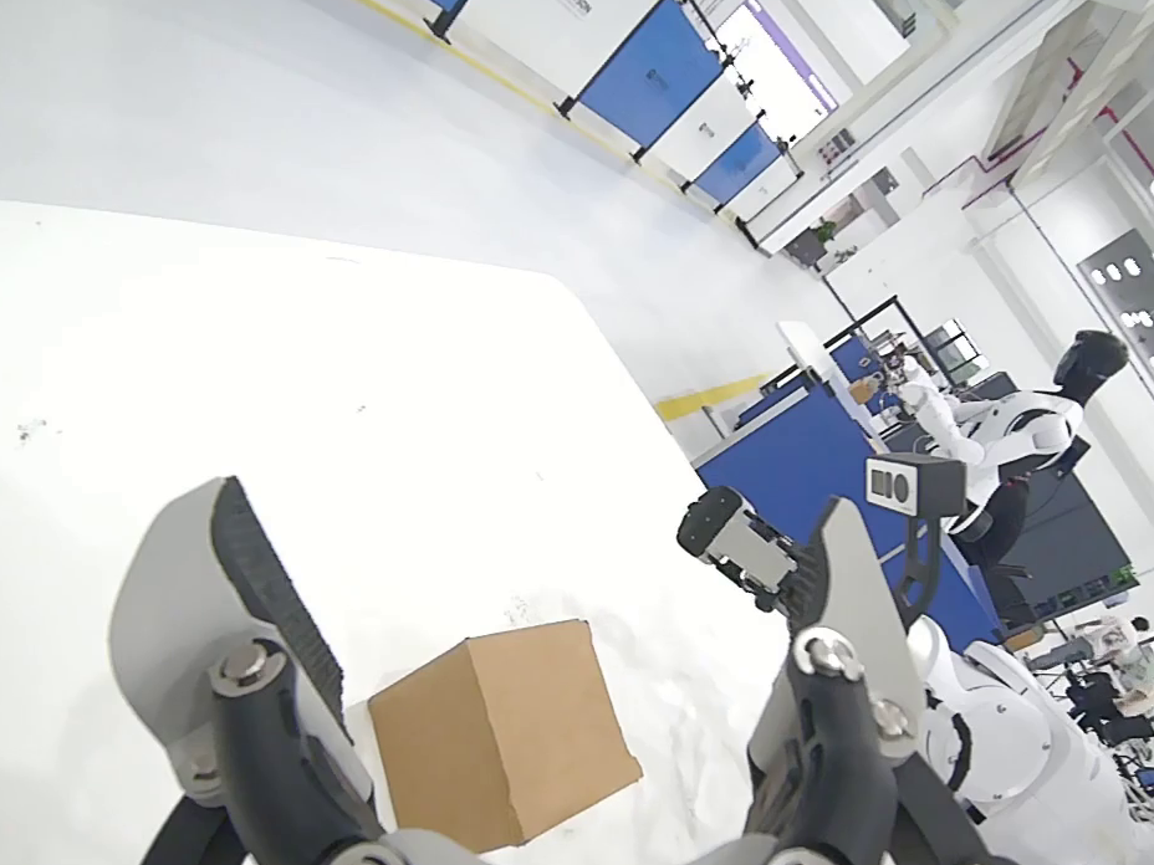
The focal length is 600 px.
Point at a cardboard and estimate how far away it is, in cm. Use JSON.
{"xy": [503, 738], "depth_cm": 24.9}
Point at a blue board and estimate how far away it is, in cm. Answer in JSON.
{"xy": [663, 68], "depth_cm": 440.2}
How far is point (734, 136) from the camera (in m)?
5.846
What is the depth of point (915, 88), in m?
5.463
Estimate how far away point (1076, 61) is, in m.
6.282
